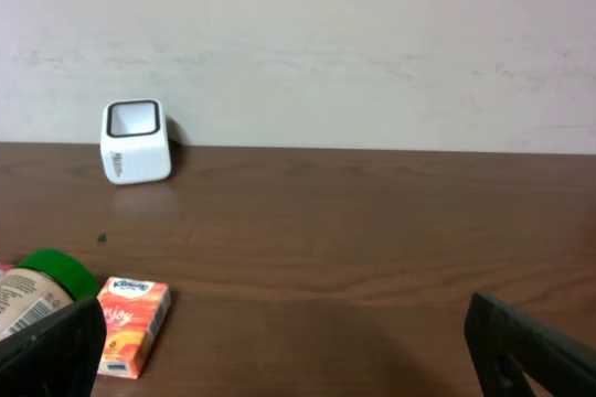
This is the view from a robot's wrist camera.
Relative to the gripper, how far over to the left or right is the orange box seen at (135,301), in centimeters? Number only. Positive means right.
-11.5
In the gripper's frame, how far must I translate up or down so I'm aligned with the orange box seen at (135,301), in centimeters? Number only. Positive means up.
-11.9
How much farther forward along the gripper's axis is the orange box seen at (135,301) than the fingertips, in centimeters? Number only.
14.7
